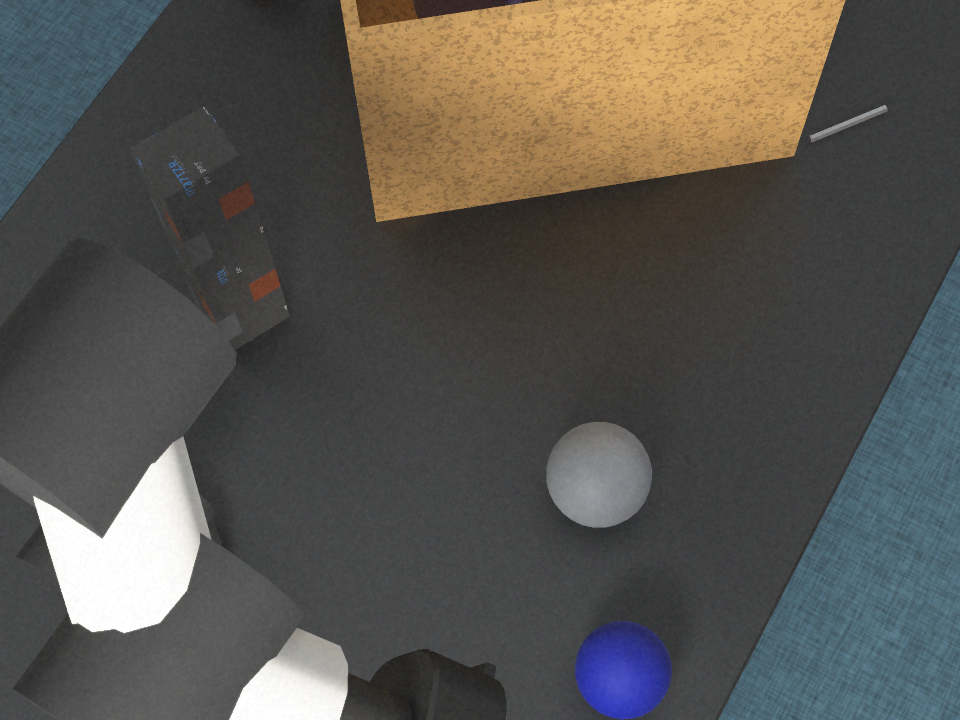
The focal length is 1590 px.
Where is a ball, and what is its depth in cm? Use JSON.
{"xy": [623, 670], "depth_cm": 93.0}
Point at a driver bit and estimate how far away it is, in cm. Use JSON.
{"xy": [848, 123], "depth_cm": 113.1}
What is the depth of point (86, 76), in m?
1.928
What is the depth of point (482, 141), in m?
1.036
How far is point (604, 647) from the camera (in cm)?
93.8
